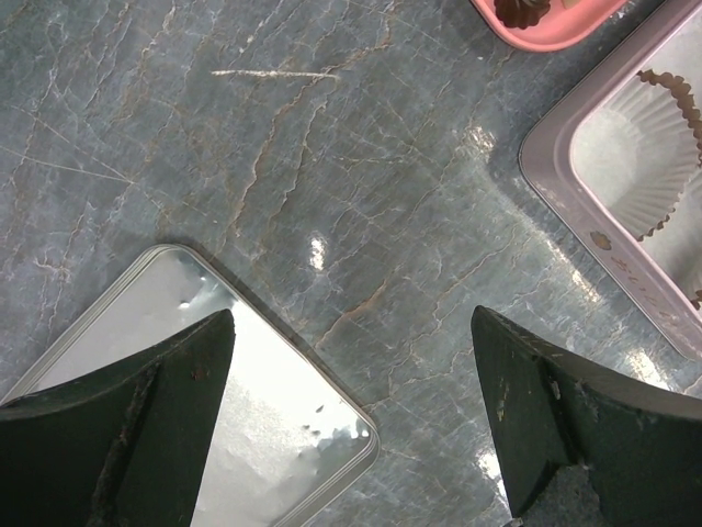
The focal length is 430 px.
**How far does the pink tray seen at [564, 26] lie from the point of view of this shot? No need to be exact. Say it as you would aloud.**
twenty-two centimetres

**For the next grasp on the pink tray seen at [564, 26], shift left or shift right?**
right

